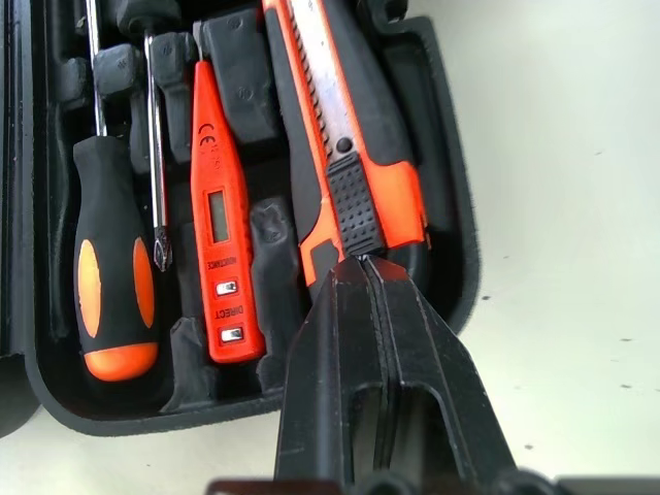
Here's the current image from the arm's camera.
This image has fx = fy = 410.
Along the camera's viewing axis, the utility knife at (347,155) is 0.115 meters out.
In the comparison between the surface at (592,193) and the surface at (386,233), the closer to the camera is the surface at (386,233).
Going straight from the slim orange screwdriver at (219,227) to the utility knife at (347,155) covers 0.048 meters.
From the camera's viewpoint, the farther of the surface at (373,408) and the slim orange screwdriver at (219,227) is the slim orange screwdriver at (219,227).
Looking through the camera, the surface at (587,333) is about 0.127 meters away.
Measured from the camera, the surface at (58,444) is 0.148 meters away.
